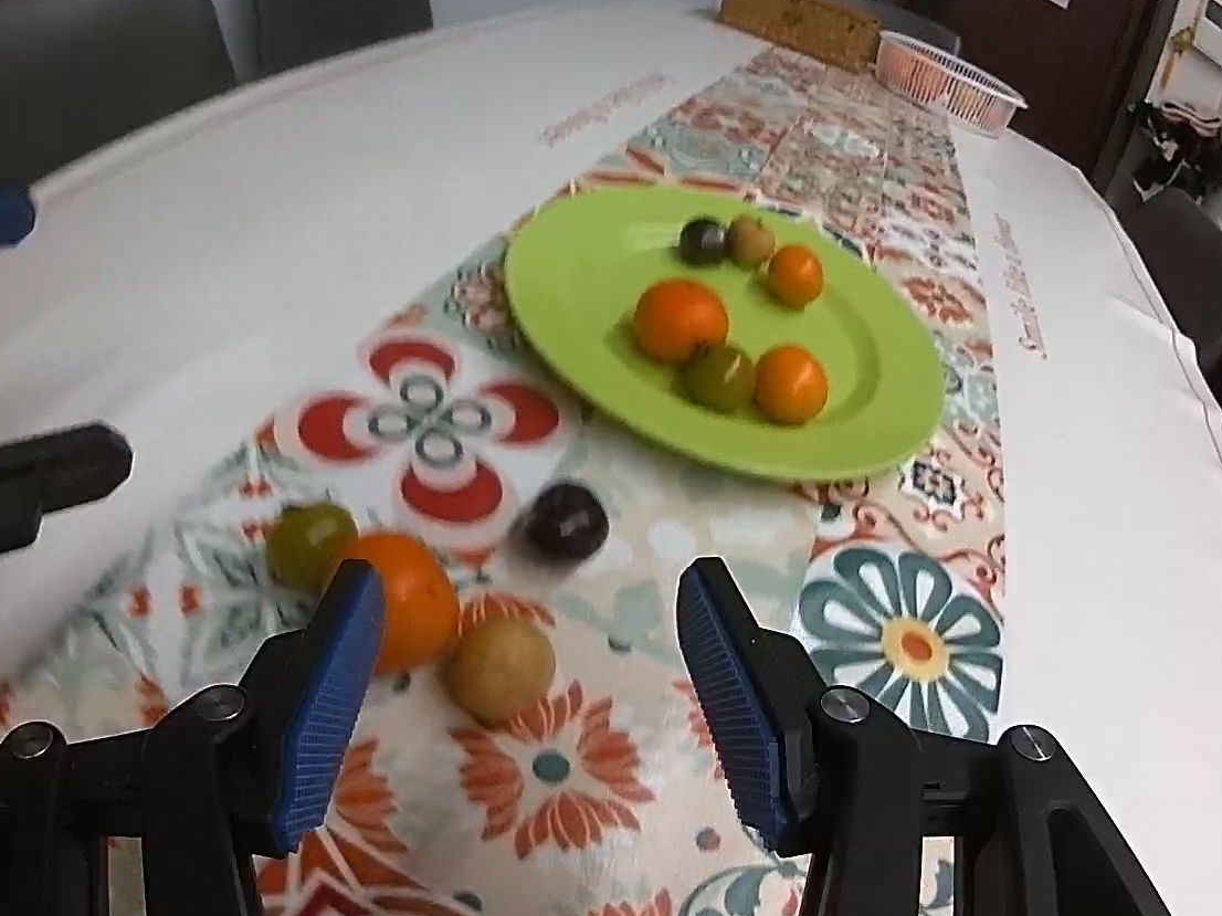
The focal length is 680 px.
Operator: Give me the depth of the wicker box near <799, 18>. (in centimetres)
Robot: About 89.2 centimetres from the camera.
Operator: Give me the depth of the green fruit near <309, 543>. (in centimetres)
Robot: About 18.3 centimetres from the camera.
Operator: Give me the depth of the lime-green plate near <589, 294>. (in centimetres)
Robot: About 31.6 centimetres from the camera.
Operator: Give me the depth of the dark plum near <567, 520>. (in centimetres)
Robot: About 20.4 centimetres from the camera.
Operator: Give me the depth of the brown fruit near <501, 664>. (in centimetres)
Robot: About 16.5 centimetres from the camera.
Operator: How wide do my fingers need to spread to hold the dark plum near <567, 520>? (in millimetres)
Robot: That'd be about 25 millimetres.
